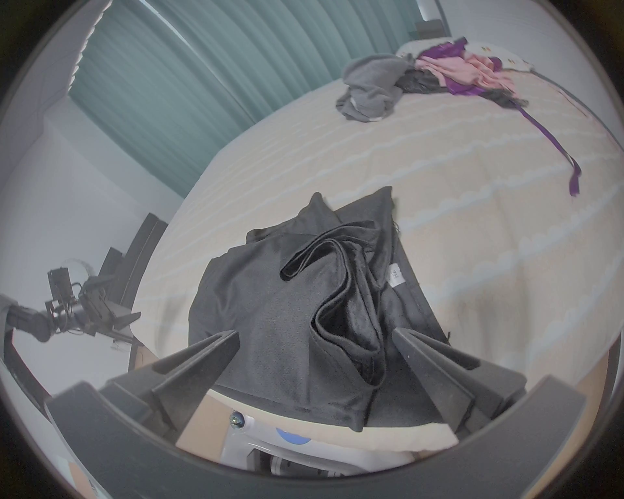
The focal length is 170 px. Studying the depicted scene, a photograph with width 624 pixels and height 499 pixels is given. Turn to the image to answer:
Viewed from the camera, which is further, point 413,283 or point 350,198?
point 350,198

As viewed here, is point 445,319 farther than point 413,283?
No

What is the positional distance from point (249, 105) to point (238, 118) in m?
0.172

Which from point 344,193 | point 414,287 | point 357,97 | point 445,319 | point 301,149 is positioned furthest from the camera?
point 301,149

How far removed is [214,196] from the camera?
1.691ft

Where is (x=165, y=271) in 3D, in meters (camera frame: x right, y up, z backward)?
(-0.493, -0.074, -0.453)

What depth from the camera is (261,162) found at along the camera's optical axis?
45.0 cm

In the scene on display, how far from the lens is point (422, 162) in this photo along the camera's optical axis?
0.182 metres

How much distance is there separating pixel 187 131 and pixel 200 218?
1693mm

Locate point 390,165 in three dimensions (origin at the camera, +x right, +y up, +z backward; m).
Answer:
(0.109, 0.117, -0.206)

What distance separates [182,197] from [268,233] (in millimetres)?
2702

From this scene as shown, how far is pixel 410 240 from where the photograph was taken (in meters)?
0.149

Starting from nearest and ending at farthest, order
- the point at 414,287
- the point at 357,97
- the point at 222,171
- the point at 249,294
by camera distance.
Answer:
the point at 414,287 → the point at 249,294 → the point at 357,97 → the point at 222,171

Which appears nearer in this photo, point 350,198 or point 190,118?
point 350,198

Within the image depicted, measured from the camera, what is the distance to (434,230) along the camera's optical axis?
14.0 centimetres

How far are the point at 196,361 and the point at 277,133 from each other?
0.707m

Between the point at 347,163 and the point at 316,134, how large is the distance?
19.9 cm

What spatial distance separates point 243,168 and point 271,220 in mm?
364

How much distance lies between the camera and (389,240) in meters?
0.146

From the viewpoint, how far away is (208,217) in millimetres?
446

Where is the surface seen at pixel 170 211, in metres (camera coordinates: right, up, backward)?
(-1.957, 0.528, -1.869)

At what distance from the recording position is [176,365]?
0.155 ft

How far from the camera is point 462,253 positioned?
0.117m
